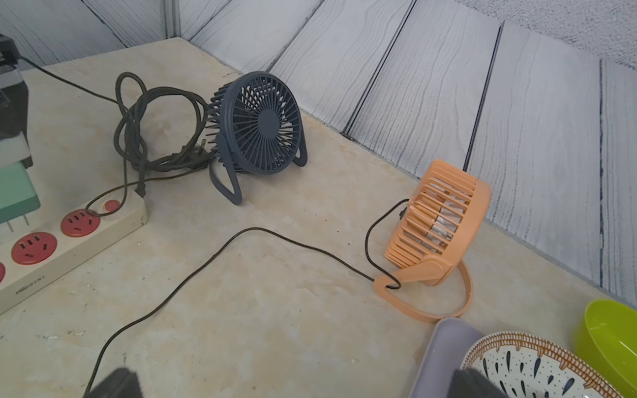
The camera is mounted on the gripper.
Operator: How far off is the orange desk fan at (436,216) from whoever took this picture? Use inches. No need to be exact.
Robot: 14 in
Operator: How far off is the green plug adapter at (5,194) from whoever took this picture? Use inches. No need to be exact.
Robot: 10 in
Operator: How far off is the point at (398,166) from whoever took this picture? Use inches. No need to be exact.
Robot: 23 in
Operator: How far off is the point at (635,355) from whoever took this picture? Use inches. No need to be exact.
Robot: 16 in
Operator: How far off is the dark blue desk fan at (258,124) from whoever took this picture? Use inches. No need to be exact.
Robot: 16 in
